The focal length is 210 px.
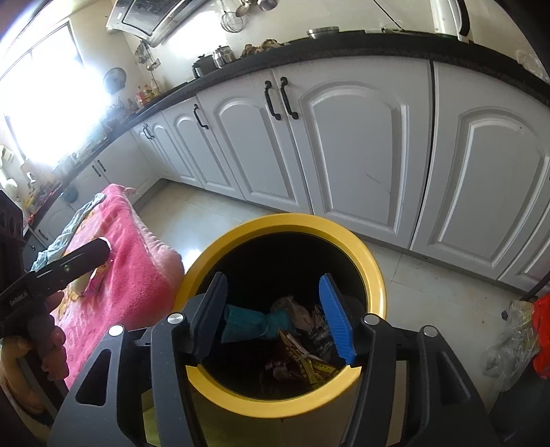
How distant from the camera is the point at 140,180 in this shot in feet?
5.37

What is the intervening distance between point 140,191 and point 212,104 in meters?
1.42

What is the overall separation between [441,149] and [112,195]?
0.93 metres

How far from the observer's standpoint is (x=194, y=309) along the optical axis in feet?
0.28

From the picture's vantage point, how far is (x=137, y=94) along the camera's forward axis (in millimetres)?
1475

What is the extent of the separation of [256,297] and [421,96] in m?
0.53

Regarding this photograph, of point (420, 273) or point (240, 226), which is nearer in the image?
point (240, 226)

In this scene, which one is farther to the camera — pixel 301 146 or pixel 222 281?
pixel 301 146

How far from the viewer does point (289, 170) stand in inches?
28.51

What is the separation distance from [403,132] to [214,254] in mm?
464

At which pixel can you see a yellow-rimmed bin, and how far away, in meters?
(285, 220), 0.313 meters

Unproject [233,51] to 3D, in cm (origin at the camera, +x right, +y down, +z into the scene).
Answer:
(-22.5, -98.2, 86.5)

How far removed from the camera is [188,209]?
142.4cm

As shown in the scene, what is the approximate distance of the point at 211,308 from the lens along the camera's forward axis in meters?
0.09

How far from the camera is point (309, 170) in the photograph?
26.18 inches

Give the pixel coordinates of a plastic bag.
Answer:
(512,339)

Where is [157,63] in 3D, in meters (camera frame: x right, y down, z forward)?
(-1.124, -1.581, 1.353)

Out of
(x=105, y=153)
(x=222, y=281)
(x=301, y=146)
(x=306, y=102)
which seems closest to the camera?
(x=222, y=281)

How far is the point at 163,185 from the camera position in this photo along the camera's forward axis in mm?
1824
